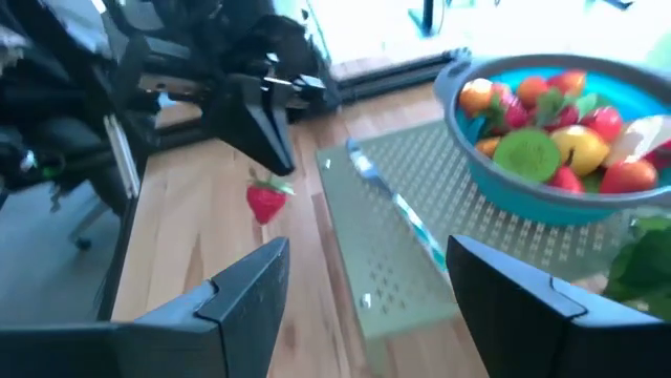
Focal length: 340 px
Q1. What forward advance puts the fingertips level with the knife seen at <364, 166>? No need to be exact. Spell it out.
A1. Twenty-seven centimetres.

Q2. how far forward along the gripper's axis is the bowl seen at <634, 88> relative to the finger tips
No need to be exact. Spell it out.
A2. Twenty-three centimetres.

Q3. How far does the small red toy strawberry seen at <268, 204> sit from the gripper fingertips? No need to be exact. Spell it out.
A3. Eighteen centimetres.

Q4. Must the jaws be moved left so they line up with the bowl seen at <634, 88>?
A4. No.

Q5. To aim the TCP right at the bowl seen at <634, 88>, is that up or down in the image?
A5. Up.

